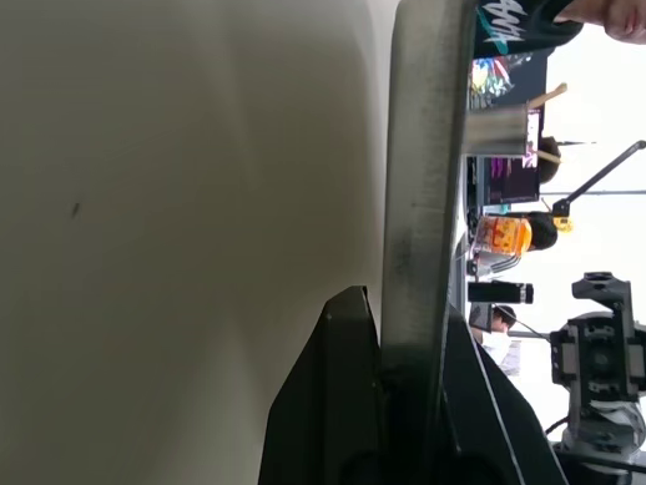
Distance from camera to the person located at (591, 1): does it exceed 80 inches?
no

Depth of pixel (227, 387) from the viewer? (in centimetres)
10.1 centimetres

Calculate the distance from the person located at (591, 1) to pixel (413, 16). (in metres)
1.112 metres

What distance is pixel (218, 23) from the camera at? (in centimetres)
10.1 centimetres

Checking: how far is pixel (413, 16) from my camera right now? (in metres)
0.062 metres

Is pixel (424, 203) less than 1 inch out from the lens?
no

